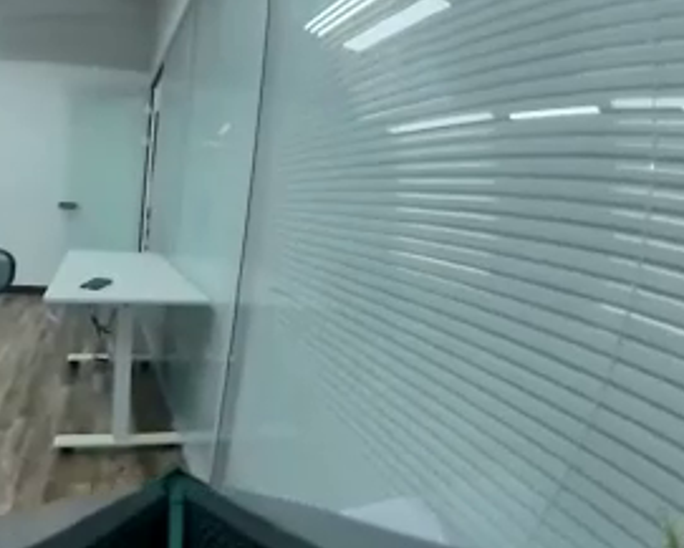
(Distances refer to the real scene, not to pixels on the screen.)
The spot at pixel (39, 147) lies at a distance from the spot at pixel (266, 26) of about 3.43 metres.
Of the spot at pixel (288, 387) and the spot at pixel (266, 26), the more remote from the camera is the spot at pixel (266, 26).
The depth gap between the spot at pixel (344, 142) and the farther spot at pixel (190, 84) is 1.18 metres.
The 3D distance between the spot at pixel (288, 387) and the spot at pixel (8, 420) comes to 1.59 metres.
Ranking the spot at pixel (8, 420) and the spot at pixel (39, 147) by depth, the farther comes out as the spot at pixel (39, 147).
